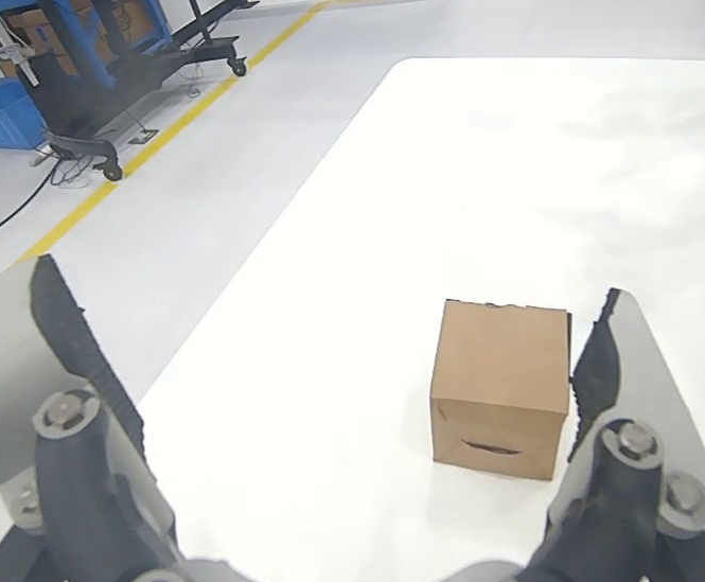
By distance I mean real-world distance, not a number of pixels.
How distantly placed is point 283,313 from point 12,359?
1.323ft

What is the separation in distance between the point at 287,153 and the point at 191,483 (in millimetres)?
1739

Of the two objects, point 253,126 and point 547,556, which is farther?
point 253,126

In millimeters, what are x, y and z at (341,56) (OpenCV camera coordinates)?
(-54, -1190, 2525)

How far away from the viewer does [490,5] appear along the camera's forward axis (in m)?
2.591

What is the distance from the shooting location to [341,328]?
1.524 ft

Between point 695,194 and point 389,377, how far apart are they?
1.216ft

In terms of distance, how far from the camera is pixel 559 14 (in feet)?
7.681

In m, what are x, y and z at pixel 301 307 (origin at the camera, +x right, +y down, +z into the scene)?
(-0.049, 0.016, 0.490)

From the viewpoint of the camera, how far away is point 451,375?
31.3cm

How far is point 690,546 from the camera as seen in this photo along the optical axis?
77mm

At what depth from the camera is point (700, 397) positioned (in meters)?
0.359

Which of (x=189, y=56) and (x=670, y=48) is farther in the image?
(x=189, y=56)

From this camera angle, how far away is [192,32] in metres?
3.114

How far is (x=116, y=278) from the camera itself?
5.435 ft

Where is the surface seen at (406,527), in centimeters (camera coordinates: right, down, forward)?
(3.5, 15.5, 33.6)

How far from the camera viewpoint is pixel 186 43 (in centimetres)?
310.0

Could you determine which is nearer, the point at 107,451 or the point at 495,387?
the point at 107,451

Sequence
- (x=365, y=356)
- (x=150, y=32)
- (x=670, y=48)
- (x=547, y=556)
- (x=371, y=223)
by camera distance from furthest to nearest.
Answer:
(x=150, y=32)
(x=670, y=48)
(x=371, y=223)
(x=365, y=356)
(x=547, y=556)

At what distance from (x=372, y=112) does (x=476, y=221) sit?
30.0 centimetres

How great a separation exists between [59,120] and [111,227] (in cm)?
73.3

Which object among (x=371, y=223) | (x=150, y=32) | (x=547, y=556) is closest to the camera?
(x=547, y=556)

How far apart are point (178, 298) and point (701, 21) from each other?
2332 millimetres
